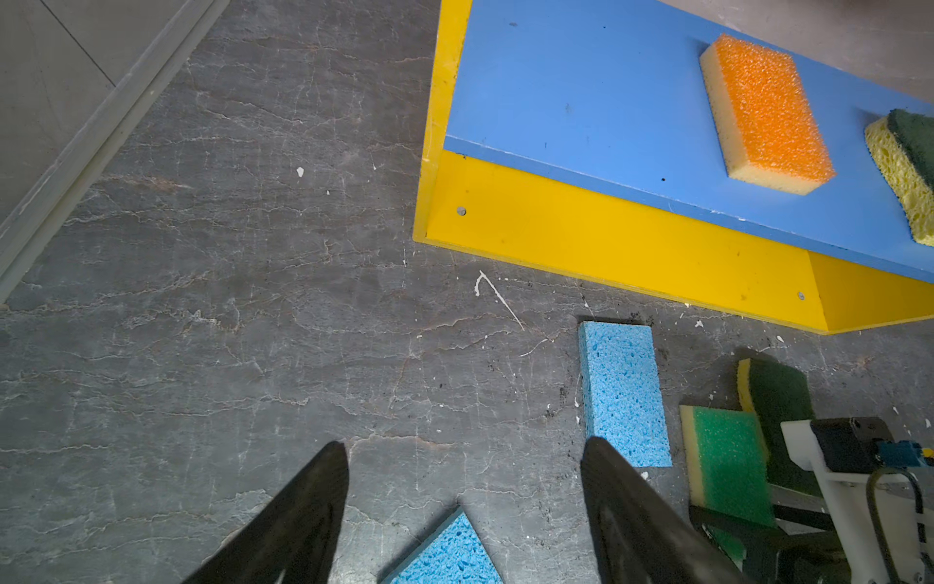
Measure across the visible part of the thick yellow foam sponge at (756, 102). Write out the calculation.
Real size ≈ 12.2 cm
Endpoints: (735, 38), (787, 192)
Size in the image = √((787 − 735)² + (192 − 38)²) = 163 px
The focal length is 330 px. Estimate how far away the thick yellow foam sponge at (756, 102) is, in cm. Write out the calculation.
Distance from the camera = focal length × real size / size in the image = 330 × 12.2 / 163 = 24.7 cm
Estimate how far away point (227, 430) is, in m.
0.24
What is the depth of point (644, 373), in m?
0.32
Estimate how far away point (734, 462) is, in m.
0.30
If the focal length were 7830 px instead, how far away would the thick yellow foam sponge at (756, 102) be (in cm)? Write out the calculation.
Distance from the camera = focal length × real size / size in the image = 7830 × 12.2 / 163 = 586.0 cm
